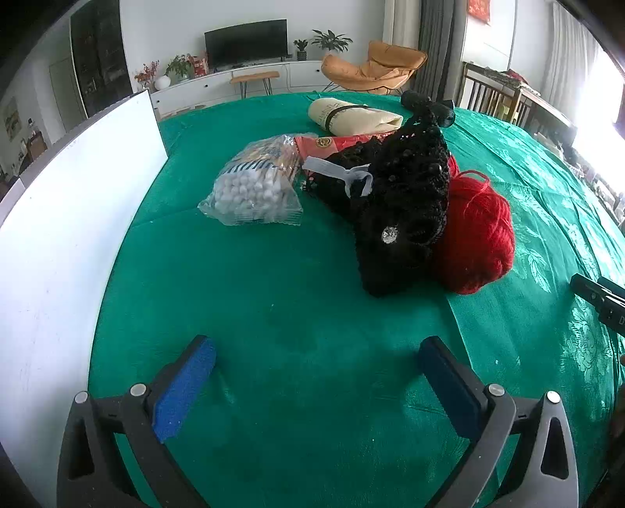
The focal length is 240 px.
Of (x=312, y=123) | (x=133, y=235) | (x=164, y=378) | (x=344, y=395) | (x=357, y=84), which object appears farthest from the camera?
(x=357, y=84)

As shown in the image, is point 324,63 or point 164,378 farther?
point 324,63

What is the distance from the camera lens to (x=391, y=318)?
0.12 meters

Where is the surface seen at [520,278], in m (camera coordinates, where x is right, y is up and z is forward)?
(0.156, -0.008, 0.135)

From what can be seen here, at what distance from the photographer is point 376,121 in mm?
213

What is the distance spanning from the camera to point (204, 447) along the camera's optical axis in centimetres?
8.0

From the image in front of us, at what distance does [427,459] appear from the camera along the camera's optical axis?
0.250ft

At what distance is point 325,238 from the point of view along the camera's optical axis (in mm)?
154

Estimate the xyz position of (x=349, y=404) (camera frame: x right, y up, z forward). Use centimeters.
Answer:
(1.5, -6.2, 9.6)

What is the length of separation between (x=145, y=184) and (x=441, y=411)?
302 millimetres

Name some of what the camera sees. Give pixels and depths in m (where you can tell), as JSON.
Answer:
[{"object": "cream roll", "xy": [352, 115], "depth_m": 0.222}, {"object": "white box wall", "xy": [59, 235]}, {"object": "red packet", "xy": [332, 143], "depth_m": 0.191}]

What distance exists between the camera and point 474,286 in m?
0.11

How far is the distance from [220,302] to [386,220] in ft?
0.32

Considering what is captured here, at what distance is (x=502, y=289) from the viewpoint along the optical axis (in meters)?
0.13

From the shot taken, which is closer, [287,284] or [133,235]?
[287,284]

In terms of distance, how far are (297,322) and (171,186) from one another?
18.9 centimetres

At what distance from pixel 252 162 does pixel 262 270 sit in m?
0.07

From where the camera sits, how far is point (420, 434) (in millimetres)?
84
